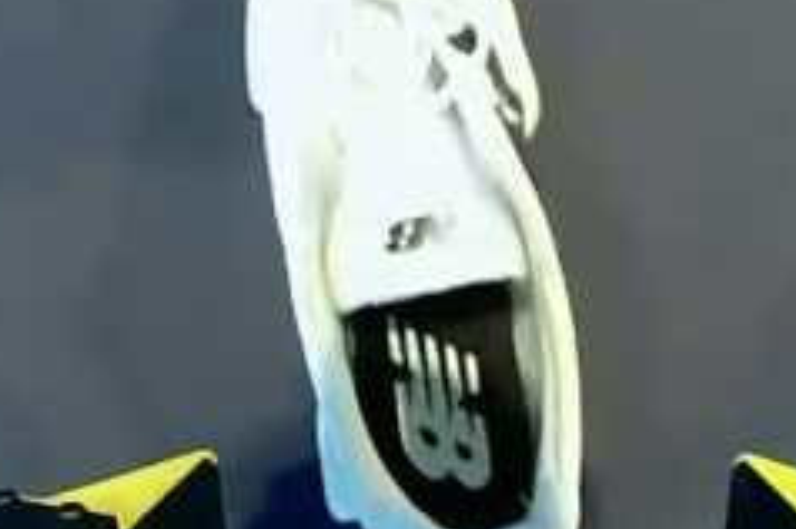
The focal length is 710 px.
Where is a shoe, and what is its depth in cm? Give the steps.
Location: (389, 82)
Endpoints: (278, 230), (541, 204)
Apparent size = √((541 − 278)² + (230 − 204)²) = 264 px
Real size ≈ 7.5 cm
Distance from the camera = focal length × real size ÷ apparent size = 710 × 7.5 ÷ 264 = 20.2 cm
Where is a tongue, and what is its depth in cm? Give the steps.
Location: (419, 225)
Endpoints: (332, 226), (497, 194)
Apparent size = √((497 − 332)² + (226 − 194)²) = 168 px
Real size ≈ 4.6 cm
Distance from the camera = focal length × real size ÷ apparent size = 710 × 4.6 ÷ 168 = 19.4 cm
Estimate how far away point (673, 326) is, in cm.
28.2
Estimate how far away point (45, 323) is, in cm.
25.6
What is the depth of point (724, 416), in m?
0.28
